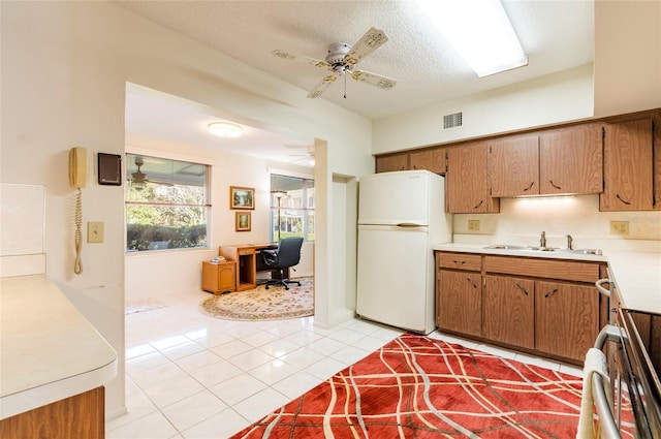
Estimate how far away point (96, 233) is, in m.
1.84
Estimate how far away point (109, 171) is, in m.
1.87
